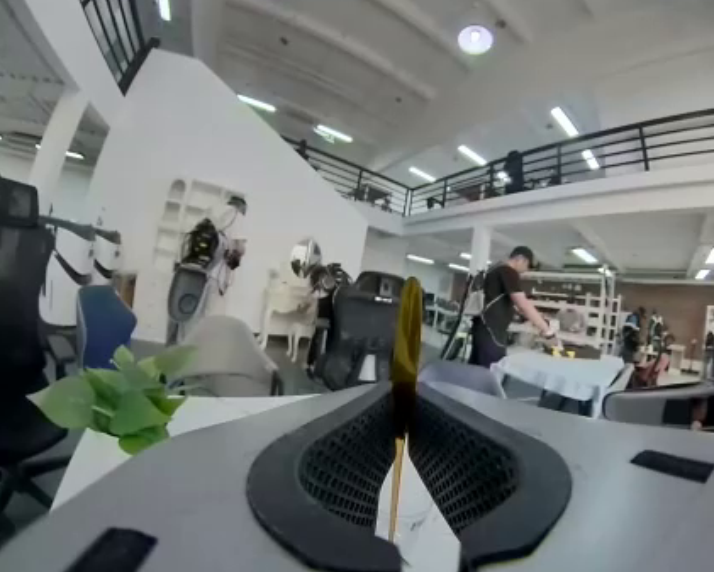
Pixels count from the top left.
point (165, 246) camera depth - 262 cm.
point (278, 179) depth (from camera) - 314 cm.
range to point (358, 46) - 369 cm.
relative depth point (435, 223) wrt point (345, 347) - 302 cm.
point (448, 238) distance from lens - 468 cm.
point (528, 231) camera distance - 344 cm.
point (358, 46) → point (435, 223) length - 377 cm.
